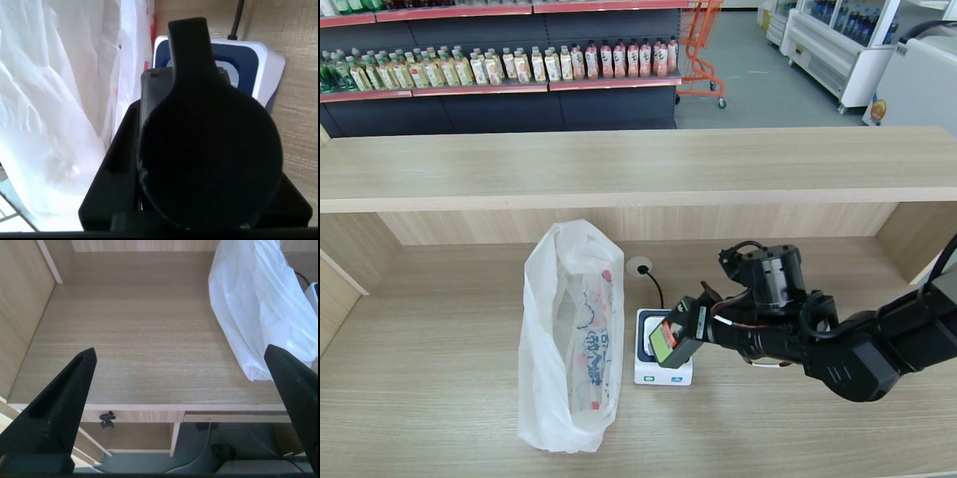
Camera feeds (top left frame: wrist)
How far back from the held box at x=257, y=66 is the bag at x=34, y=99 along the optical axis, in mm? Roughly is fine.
104 millimeters
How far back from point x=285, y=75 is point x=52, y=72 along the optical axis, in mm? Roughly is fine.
79 millimeters
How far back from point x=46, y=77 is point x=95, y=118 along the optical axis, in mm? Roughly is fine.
67 millimeters
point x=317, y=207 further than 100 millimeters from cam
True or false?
true
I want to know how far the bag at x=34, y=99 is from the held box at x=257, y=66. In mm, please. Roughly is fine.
224 millimeters
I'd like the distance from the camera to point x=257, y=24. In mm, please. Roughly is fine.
193 millimeters
